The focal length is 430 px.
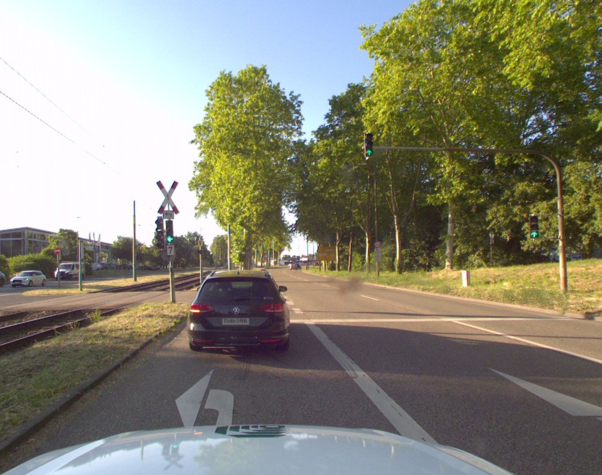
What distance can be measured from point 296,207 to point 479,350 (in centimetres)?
6479

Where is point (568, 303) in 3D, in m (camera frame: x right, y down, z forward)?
(8.03, 2.04, 14.28)

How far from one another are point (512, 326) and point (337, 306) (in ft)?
20.0

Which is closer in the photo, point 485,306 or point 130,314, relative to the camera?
point 130,314

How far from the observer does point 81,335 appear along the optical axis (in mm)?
8088

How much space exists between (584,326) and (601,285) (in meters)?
7.01

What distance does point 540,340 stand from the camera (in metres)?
8.86

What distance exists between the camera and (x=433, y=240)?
52.8m

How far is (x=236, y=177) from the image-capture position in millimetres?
35039

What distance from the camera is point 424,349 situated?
25.8 ft

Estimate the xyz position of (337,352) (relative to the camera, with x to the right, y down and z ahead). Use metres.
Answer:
(0.58, 1.97, 7.46)

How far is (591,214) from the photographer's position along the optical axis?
28.7 metres

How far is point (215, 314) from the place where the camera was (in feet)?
21.8

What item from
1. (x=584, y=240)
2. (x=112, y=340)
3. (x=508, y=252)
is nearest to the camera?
(x=112, y=340)

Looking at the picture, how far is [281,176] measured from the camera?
119ft

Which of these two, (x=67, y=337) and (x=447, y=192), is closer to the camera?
(x=67, y=337)

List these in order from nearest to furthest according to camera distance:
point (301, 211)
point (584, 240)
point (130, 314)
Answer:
point (130, 314)
point (584, 240)
point (301, 211)

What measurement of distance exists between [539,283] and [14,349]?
19.2 metres

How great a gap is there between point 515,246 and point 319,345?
36.6 m

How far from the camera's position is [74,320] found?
12.4 meters

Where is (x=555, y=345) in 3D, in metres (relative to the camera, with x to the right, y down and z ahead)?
(4.53, 1.97, 8.39)

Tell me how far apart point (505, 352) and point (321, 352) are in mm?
3070

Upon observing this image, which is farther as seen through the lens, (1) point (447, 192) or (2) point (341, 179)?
(2) point (341, 179)
